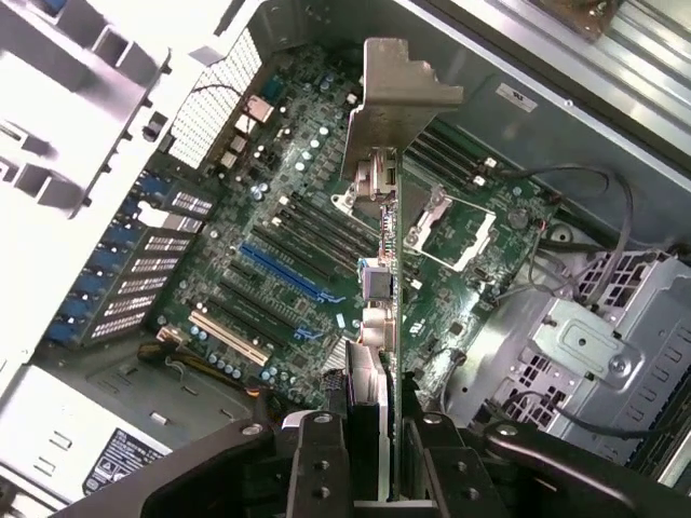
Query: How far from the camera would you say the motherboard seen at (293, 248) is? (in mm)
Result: Around 415 mm.
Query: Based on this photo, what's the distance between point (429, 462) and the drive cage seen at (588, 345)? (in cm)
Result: Around 31.1 cm.
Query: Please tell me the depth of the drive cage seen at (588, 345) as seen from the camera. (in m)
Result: Around 0.340 m.
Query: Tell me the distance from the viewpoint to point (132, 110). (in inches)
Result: Around 16.9 in.
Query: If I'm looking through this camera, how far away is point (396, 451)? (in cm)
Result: Around 11.9 cm.
